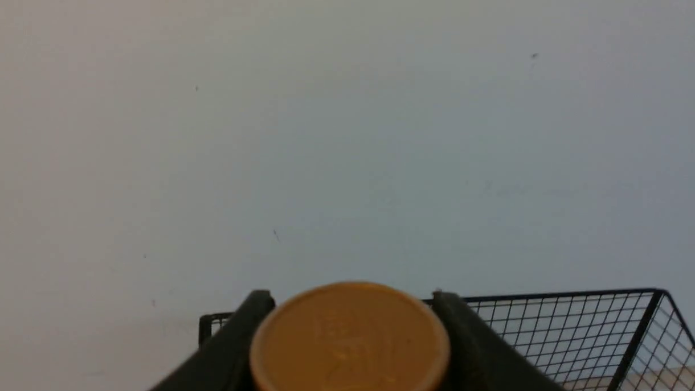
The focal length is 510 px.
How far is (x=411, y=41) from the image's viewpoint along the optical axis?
37.8 cm

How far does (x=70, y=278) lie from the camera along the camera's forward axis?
1.341ft

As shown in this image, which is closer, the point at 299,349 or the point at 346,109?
the point at 299,349

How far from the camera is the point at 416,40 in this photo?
14.90 inches

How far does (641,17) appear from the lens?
0.412 meters

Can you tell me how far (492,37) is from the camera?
39.0 cm

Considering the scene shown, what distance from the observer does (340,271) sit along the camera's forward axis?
18.73 inches

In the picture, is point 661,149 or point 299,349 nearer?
point 299,349

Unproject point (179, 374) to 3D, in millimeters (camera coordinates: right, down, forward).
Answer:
(-26, 28, 79)

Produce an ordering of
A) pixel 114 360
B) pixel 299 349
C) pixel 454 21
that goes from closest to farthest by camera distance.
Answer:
1. pixel 299 349
2. pixel 454 21
3. pixel 114 360

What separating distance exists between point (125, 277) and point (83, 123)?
0.134 m

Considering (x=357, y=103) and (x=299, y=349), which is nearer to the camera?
(x=299, y=349)

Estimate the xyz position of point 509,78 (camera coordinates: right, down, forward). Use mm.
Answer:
(128, -92, 410)

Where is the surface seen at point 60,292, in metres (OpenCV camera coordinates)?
(-0.231, 0.078, 0.413)

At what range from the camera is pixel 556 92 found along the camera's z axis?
16.86 inches

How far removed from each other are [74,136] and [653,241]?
0.573 meters

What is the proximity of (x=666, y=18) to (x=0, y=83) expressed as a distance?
49.3cm

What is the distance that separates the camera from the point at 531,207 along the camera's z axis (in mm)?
492

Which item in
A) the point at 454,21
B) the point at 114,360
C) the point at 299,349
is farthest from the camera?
the point at 114,360

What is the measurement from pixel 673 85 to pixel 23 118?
0.520m

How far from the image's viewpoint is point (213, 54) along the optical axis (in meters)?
0.352

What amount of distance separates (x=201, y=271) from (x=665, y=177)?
46.2cm

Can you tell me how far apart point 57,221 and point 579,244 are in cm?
48.6
